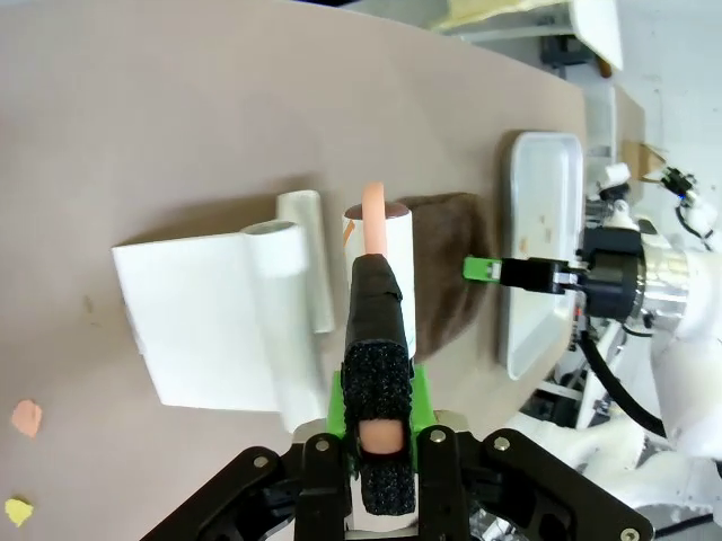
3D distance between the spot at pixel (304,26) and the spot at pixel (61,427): 30.2 cm
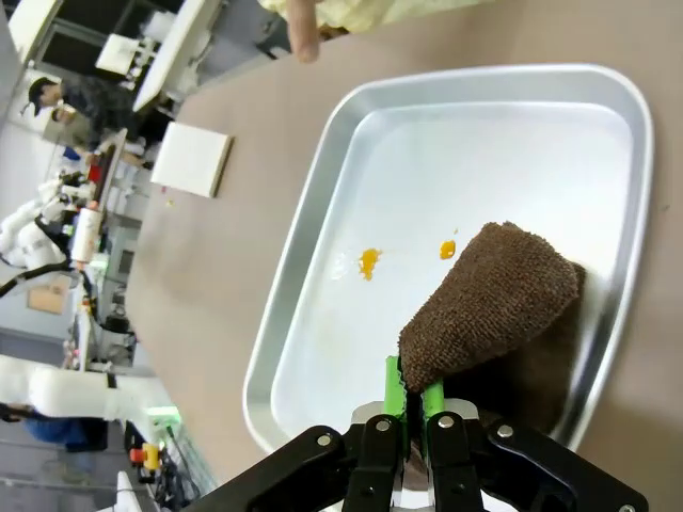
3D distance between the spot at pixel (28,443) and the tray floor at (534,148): 434.3 cm
